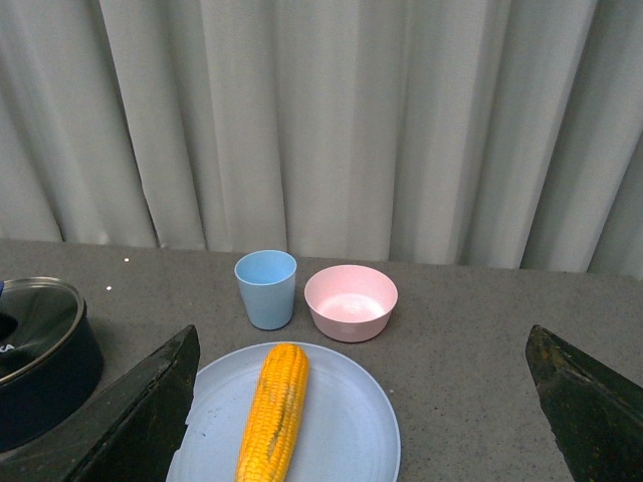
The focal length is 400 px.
Query: What's the distance from my viewpoint to the spot at (320,247)? Report lengths in cm.
Result: 66.8 centimeters.
Query: Depth order question: does the spot at (31,393) come after the spot at (49,162) going away from the camera?
Result: No.
Query: I need to know which of the spot at (345,112) and the spot at (228,254) is farther from the camera.
Result: The spot at (228,254).
Query: Tell me the distance between the spot at (345,112) and the spot at (31,393). Report lengths in cm.
Result: 47.0 centimeters.
Query: Depth of the spot at (42,390) from the viewer? Report lengths in cm.
Result: 37.7 centimeters.
